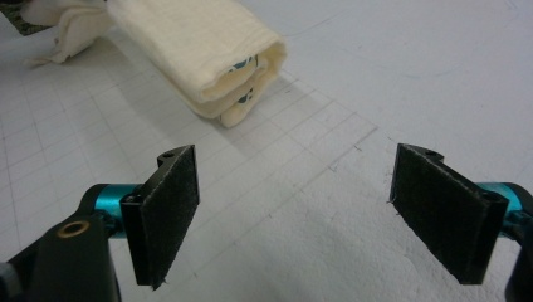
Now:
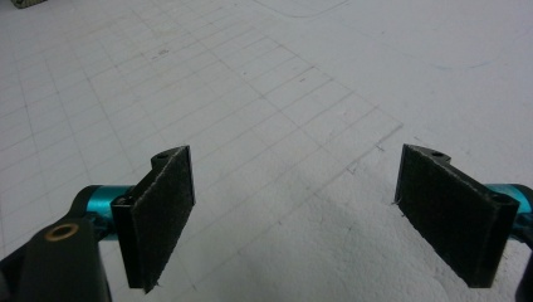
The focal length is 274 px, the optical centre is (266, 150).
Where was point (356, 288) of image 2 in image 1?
[338, 268]
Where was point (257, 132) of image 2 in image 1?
[248, 139]
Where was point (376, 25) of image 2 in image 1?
[354, 41]
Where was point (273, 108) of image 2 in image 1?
[262, 117]
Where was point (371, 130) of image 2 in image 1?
[350, 133]
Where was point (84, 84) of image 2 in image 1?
[89, 102]
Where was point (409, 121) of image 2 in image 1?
[383, 124]
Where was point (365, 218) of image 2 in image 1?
[345, 208]
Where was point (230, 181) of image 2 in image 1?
[225, 182]
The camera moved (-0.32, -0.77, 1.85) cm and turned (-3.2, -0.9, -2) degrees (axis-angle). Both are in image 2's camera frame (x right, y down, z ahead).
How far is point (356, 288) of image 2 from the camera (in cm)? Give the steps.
Same point in image 1: (338, 268)
Lens distortion: small
Without the rotation = (338, 268) rotated by (3.2, 0.9, 2) degrees = (337, 253)
Parallax in y = 253 - 288 = -35 px
Pixels from centre = 253 - 150 = 103 px
Depth = (focal length * move down - pixels from centre * move ahead) / parallax = (274 * (-0.77) - 103 * 1.85) / (-35) = (-210.98 - 190.55) / (-35) = -401.53 / (-35) = 11.5 cm
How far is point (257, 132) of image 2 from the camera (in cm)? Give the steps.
Same point in image 1: (248, 139)
Lens distortion: small
Without the rotation = (248, 139) rotated by (3.2, 0.9, 2) degrees = (253, 123)
Parallax in y = 123 - 132 = -9 px, too small to triangulate
Estimated depth ~ 17.1 cm
